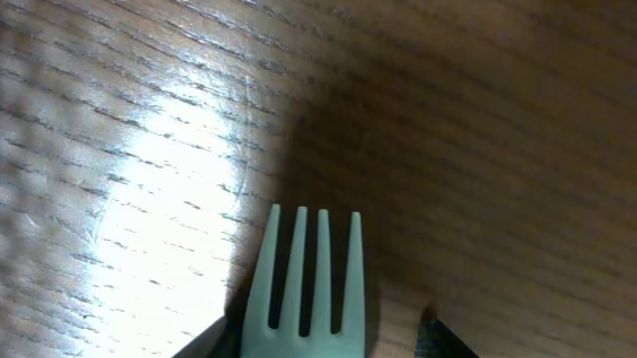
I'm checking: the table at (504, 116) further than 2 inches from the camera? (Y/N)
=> Y.
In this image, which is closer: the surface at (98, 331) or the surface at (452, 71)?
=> The surface at (452, 71).
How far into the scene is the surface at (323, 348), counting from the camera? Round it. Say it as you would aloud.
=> Three inches.
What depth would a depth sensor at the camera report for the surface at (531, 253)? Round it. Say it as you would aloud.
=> Three inches.
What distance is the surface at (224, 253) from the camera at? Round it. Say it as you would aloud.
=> Three inches.
